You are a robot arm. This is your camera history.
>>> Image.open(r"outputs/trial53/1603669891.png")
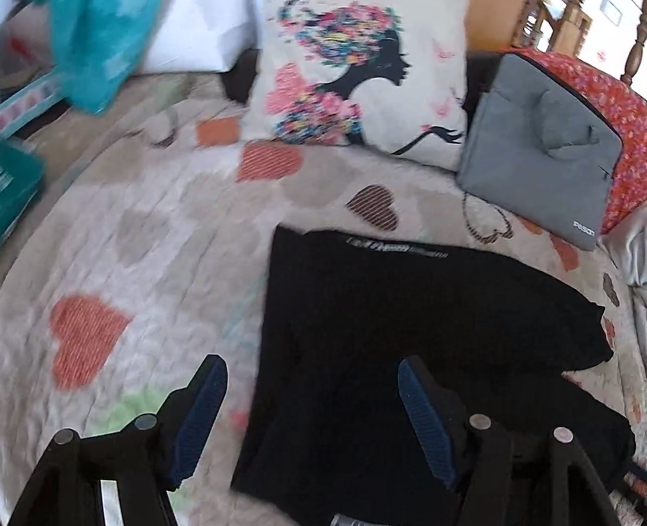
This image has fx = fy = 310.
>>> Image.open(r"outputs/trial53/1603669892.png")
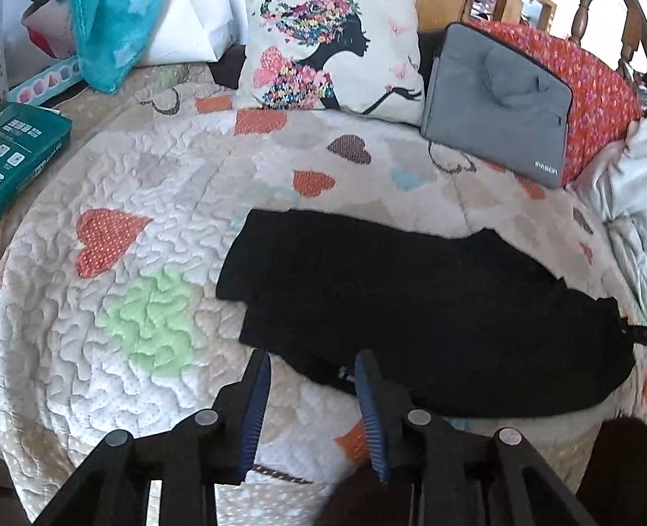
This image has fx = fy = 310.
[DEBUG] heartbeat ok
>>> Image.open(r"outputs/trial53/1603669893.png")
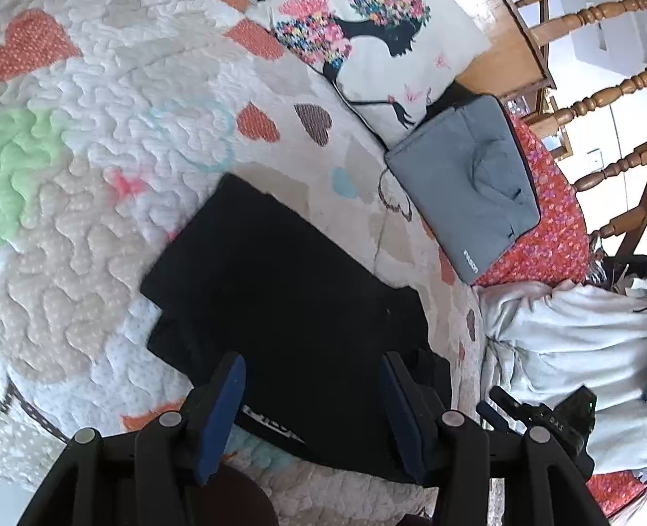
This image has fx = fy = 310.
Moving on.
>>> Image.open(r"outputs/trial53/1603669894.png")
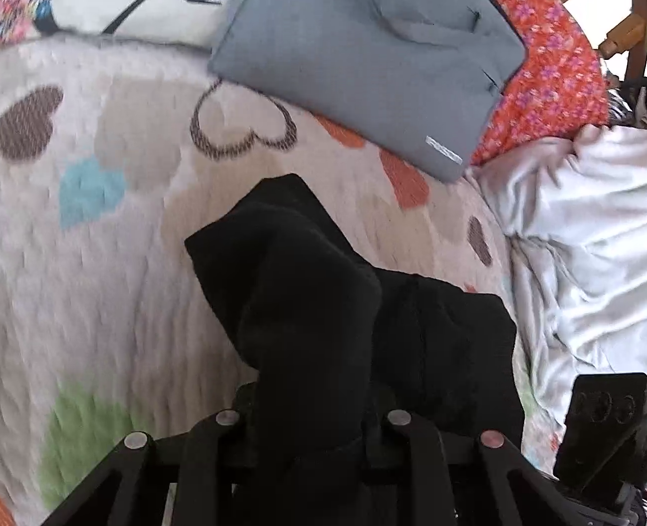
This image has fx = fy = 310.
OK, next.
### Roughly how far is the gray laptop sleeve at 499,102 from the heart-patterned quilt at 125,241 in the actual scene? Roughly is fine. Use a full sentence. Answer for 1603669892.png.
The heart-patterned quilt at 125,241 lies at a distance from the gray laptop sleeve at 499,102 of about 697 millimetres.

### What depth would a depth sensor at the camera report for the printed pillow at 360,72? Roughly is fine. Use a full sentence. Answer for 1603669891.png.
Judging by eye, the printed pillow at 360,72 is 392 millimetres from the camera.

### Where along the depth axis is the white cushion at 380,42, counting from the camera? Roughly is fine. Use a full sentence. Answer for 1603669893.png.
The white cushion at 380,42 sits 406 millimetres from the camera.

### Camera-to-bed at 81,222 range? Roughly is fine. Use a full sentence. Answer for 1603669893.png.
From the lens, the bed at 81,222 is about 138 millimetres away.

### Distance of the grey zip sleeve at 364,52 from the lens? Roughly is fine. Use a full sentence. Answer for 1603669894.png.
Along the camera's viewing axis, the grey zip sleeve at 364,52 is 276 millimetres out.

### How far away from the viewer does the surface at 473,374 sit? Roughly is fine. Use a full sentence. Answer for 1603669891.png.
Relative to the camera, the surface at 473,374 sits at a depth of 261 millimetres.

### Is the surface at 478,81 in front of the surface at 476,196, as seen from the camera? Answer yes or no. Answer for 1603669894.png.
Yes.

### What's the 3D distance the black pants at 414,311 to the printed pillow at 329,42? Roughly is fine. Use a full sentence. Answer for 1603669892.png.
The straight-line distance between the black pants at 414,311 and the printed pillow at 329,42 is 484 millimetres.

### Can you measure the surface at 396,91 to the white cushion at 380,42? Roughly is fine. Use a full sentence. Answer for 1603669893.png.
distance from the surface at 396,91 to the white cushion at 380,42 is roughly 93 millimetres

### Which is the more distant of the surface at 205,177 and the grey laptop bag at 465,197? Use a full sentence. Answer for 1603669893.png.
Between the surface at 205,177 and the grey laptop bag at 465,197, the greater distance from the camera belongs to the grey laptop bag at 465,197.

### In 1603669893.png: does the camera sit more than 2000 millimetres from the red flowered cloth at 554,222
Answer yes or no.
No.

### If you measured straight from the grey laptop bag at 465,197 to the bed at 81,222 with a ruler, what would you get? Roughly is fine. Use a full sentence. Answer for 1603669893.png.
Between the grey laptop bag at 465,197 and the bed at 81,222, the distance is 641 millimetres.

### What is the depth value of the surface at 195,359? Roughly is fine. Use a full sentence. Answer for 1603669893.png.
The z-distance from the camera to the surface at 195,359 is 162 millimetres.

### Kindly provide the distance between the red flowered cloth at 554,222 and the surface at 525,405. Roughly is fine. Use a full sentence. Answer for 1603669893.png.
A string stretched from the red flowered cloth at 554,222 to the surface at 525,405 would measure 592 millimetres.

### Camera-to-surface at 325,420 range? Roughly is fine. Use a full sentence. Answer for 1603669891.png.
Looking through the camera, the surface at 325,420 is about 209 millimetres away.

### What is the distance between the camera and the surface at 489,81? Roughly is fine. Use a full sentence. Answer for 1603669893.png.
From the lens, the surface at 489,81 is about 579 millimetres away.

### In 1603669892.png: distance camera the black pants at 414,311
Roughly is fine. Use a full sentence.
The depth of the black pants at 414,311 is 265 millimetres.

